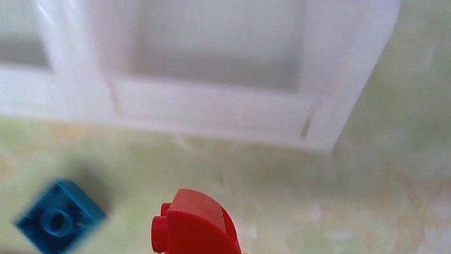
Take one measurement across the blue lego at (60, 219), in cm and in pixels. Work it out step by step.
Physical span ≈ 3.1 cm
Edge pixels: (39, 197), (80, 240)
Apparent span = sqrt((80 - 39)^2 + (240 - 197)^2) = 59 px
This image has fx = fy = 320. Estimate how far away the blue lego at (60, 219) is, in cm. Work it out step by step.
Depth = focal length * physical span / apparent span = 320 * 3.1 / 59 = 16.8 cm
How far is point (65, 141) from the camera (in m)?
0.187
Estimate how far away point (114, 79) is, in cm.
14.1
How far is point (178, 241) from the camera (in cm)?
7.4
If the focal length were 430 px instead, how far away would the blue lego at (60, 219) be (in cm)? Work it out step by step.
Depth = focal length * physical span / apparent span = 430 * 3.1 / 59 = 22.6 cm
